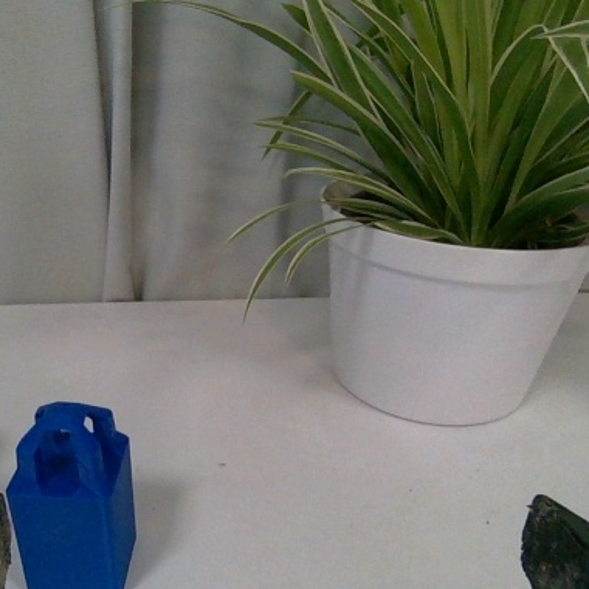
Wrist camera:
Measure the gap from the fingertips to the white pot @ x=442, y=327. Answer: 11.9 in
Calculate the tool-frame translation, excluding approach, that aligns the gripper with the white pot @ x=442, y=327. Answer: right 5.2 in; down 3.6 in
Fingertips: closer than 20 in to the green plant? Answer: yes
